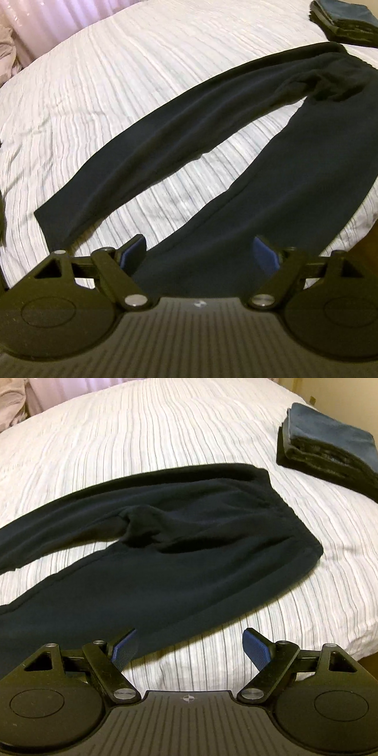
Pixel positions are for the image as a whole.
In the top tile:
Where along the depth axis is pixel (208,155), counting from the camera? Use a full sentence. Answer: In camera coordinates, pixel (208,155) has a depth of 34.9 cm.
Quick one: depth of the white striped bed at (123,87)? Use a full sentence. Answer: From where the picture was taken, the white striped bed at (123,87) is about 49.3 cm away.
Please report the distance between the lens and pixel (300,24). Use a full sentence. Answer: From where the picture was taken, pixel (300,24) is about 53.3 cm away.
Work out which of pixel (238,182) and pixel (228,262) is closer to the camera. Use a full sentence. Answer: From the camera's viewpoint, the closer of pixel (238,182) and pixel (228,262) is pixel (228,262).
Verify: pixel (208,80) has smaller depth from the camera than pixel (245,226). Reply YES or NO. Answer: NO
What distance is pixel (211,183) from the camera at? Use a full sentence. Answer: The estimated depth of pixel (211,183) from the camera is 32.6 cm.
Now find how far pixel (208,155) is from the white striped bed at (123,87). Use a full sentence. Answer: The 3D distance between the white striped bed at (123,87) and pixel (208,155) comes to 31.9 cm.
